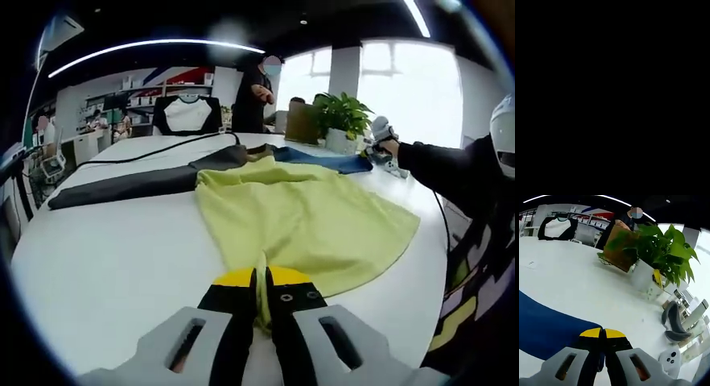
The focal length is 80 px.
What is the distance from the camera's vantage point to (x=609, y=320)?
0.188 metres

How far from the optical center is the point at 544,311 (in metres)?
0.113

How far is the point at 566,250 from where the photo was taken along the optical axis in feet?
1.313

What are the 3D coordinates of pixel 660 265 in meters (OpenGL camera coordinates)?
(0.188, 0.098, -0.295)

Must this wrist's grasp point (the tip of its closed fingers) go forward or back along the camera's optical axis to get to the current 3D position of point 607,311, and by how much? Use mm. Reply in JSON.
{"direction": "forward", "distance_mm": 79}

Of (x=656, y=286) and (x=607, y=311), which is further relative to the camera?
(x=656, y=286)

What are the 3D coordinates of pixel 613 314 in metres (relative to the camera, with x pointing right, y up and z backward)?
(-0.002, -0.062, -0.209)

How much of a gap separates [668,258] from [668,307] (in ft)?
0.628

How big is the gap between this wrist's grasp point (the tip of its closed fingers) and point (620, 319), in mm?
83

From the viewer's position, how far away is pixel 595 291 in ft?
0.806

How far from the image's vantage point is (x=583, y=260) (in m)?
0.379

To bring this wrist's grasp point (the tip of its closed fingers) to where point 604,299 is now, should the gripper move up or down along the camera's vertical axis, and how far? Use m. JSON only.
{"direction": "up", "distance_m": 0.028}

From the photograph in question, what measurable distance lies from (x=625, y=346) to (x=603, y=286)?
9.18 inches

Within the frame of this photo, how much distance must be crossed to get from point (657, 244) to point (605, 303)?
28.2cm

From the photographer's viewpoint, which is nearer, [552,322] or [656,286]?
[552,322]

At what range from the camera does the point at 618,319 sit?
0.671ft

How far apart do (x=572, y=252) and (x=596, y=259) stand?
0.517ft

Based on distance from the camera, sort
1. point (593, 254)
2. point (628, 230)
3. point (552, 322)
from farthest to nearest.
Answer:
point (593, 254) → point (628, 230) → point (552, 322)

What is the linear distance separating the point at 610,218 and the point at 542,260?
187.25 inches

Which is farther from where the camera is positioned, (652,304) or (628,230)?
(628,230)

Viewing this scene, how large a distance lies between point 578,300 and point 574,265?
19.1 centimetres

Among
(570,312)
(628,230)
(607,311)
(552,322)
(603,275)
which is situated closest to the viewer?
(552,322)

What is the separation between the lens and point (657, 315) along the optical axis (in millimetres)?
306

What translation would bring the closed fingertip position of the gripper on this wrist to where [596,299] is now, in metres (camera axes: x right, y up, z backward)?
(-0.042, 0.030, -0.092)

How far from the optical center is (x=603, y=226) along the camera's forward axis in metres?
3.426

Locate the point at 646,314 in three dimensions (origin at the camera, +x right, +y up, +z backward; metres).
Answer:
(0.117, -0.086, -0.274)

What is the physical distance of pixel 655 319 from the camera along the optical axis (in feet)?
0.912
